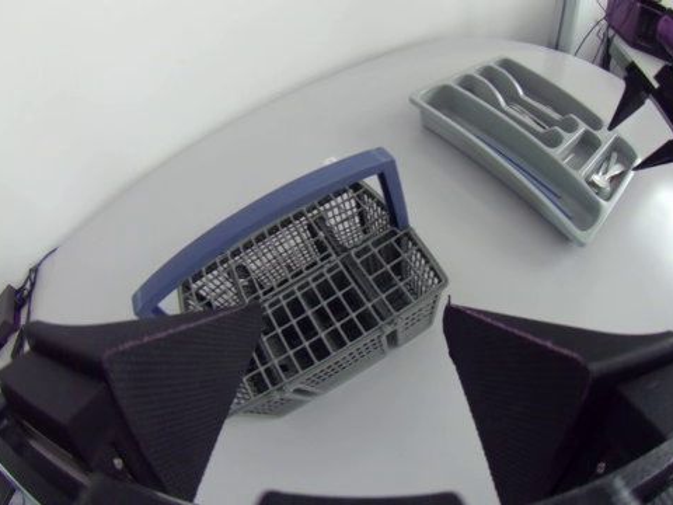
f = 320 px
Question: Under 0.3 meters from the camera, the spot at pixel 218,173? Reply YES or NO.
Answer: NO.

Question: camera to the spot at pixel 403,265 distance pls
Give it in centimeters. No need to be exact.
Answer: About 26 centimeters.

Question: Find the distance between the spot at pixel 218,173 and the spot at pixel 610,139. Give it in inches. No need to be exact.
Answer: About 28 inches.

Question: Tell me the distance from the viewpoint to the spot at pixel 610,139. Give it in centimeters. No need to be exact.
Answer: About 37 centimeters.

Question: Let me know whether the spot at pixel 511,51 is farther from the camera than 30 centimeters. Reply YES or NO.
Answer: YES.

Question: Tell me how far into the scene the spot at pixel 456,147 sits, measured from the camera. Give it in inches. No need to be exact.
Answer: About 18 inches.

